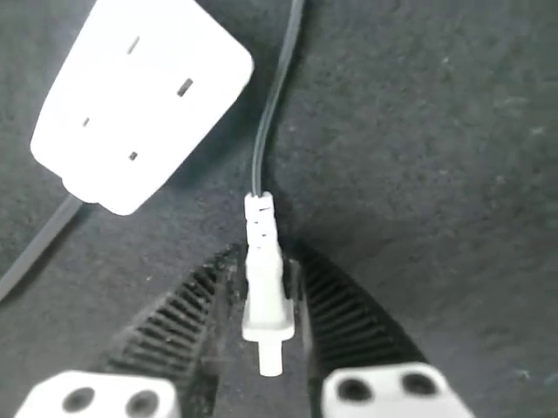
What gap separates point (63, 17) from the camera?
0.305ft

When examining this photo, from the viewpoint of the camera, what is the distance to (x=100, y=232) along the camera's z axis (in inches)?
4.86

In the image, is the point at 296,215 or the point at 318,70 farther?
the point at 296,215

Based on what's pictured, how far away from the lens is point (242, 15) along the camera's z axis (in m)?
0.090

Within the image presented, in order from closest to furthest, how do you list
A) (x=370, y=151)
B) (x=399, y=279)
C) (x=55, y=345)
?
(x=370, y=151) < (x=399, y=279) < (x=55, y=345)

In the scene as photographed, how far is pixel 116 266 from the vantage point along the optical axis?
130 millimetres

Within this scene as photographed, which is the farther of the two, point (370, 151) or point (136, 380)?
point (370, 151)

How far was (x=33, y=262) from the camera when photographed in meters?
0.132

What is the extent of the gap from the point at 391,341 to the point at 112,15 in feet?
0.292

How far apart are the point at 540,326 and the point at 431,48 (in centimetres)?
9.8

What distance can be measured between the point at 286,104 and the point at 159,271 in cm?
6.9

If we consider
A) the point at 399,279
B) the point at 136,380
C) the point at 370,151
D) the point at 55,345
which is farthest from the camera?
the point at 55,345

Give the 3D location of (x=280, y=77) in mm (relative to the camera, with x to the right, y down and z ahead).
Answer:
(2, -30, 96)

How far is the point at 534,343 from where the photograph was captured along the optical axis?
0.132 m

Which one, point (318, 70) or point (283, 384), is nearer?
point (318, 70)

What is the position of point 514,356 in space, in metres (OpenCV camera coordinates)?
(0.083, 0.053, 0.136)

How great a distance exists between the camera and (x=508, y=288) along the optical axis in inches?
4.80

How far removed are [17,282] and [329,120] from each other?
0.389 ft

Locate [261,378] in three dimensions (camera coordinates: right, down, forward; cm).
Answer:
(-0.5, 6.8, 15.3)

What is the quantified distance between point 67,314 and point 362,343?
10.9 centimetres

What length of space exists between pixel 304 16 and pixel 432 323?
4.05 inches

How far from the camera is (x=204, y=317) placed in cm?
9.8

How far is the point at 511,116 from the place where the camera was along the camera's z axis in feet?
0.316
